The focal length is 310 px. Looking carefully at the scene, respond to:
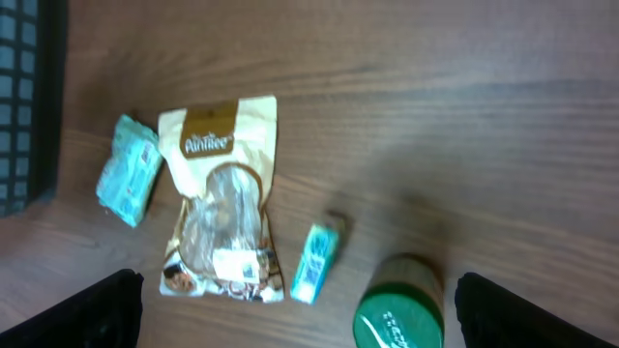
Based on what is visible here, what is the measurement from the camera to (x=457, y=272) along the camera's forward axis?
0.931ft

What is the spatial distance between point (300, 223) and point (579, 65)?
276 millimetres

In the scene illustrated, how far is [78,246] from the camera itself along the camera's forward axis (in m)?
0.493

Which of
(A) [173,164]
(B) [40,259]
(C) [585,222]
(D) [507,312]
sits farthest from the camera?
(B) [40,259]

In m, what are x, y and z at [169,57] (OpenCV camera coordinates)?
(-0.171, -0.144, 0.390)

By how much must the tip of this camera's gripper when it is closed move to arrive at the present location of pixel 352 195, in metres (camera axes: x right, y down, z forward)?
(0.046, -0.011, 0.221)

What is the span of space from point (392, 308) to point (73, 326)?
201 millimetres

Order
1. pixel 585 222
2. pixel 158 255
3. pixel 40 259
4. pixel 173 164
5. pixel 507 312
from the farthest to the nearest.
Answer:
pixel 40 259, pixel 158 255, pixel 173 164, pixel 585 222, pixel 507 312

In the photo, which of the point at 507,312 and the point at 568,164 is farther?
the point at 568,164

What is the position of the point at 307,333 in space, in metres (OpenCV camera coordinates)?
(0.001, 0.181, 0.349)

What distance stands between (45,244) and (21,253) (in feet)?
0.261

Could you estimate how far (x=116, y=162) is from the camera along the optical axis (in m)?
0.406

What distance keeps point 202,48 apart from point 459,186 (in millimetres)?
318

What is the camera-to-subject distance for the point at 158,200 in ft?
1.371

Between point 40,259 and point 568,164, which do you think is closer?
point 568,164

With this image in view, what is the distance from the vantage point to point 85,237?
48.3cm

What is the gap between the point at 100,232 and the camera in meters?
0.469

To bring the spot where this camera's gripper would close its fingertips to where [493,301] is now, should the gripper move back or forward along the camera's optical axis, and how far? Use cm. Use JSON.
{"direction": "back", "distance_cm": 1.8}

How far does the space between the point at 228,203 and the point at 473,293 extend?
0.926 feet

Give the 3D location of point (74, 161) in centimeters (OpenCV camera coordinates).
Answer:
(-35.6, -1.6, 47.7)

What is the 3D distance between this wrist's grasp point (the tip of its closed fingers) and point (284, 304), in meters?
0.288

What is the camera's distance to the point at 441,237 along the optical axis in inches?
11.30

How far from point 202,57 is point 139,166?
16.0cm

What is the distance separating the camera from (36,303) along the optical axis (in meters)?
0.552

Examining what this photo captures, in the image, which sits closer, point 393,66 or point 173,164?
point 393,66

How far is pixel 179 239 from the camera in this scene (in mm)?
371

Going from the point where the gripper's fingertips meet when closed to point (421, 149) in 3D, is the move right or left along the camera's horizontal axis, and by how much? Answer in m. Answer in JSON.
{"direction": "right", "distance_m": 0.105}
